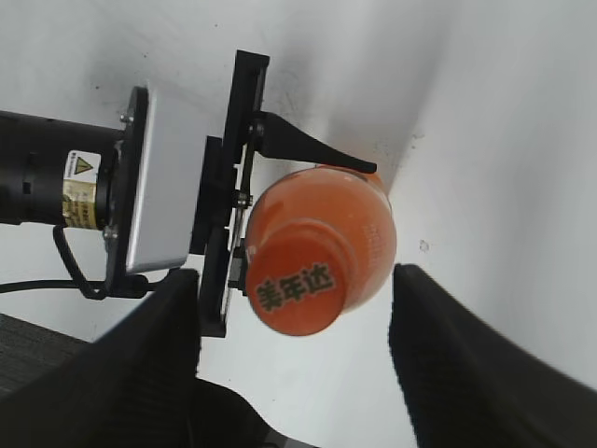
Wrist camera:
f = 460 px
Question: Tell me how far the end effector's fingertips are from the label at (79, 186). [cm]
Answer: roughly 15.5 centimetres

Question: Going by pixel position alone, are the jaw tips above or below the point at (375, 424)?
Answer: above

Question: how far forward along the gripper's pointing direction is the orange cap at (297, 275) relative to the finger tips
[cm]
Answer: roughly 0.6 centimetres

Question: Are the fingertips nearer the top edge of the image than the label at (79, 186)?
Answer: no

